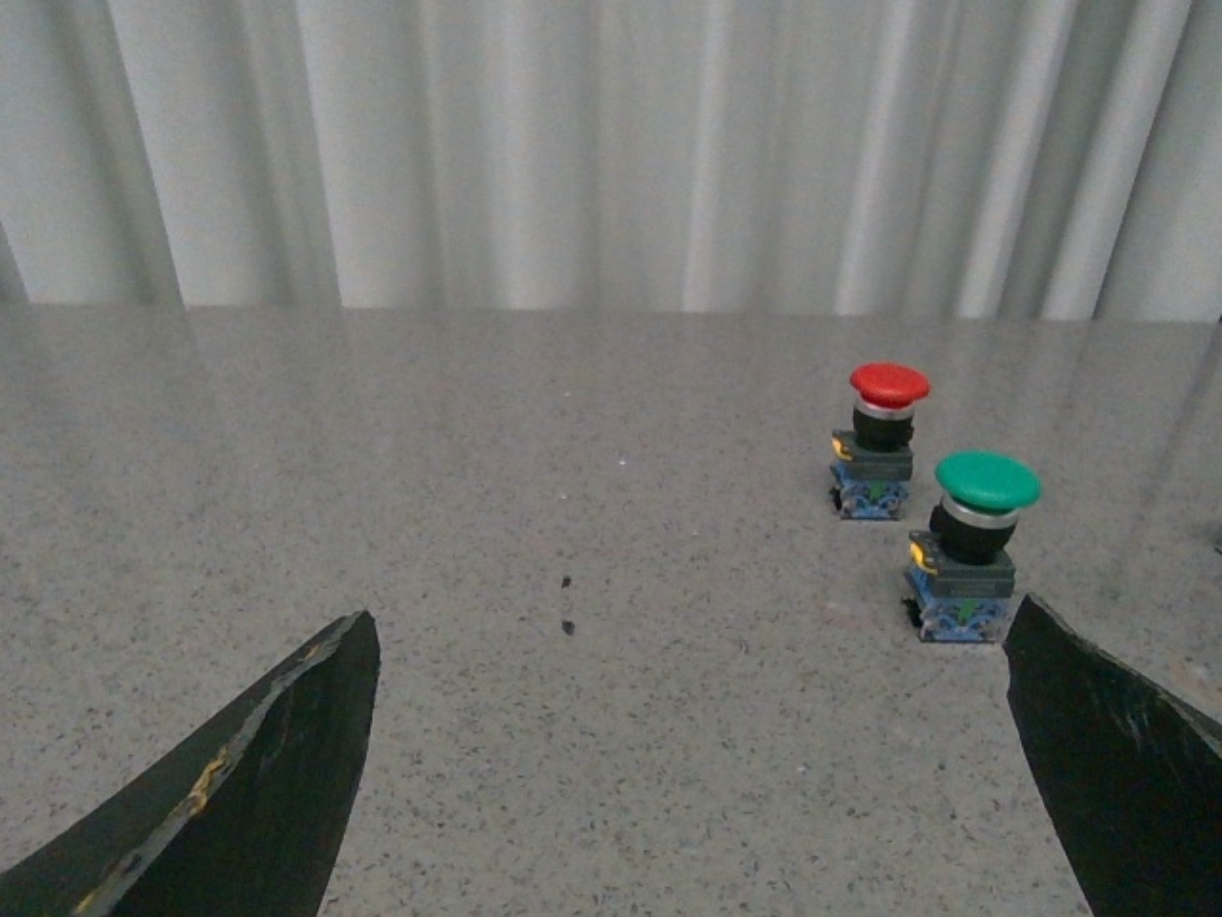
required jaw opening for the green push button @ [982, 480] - 37mm.
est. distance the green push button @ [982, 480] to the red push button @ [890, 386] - 89mm.
